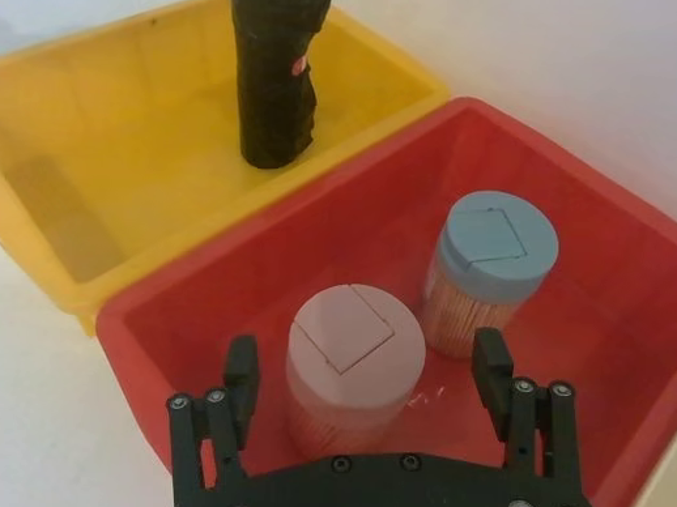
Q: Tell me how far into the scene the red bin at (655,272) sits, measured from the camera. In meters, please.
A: 0.274 m.
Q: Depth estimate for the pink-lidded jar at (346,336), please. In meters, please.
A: 0.189 m.
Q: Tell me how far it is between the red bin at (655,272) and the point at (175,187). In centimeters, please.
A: 29.2 cm.
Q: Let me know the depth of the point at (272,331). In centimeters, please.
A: 28.2 cm.
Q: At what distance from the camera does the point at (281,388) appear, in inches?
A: 10.4 in.
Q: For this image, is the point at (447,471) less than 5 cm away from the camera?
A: No.
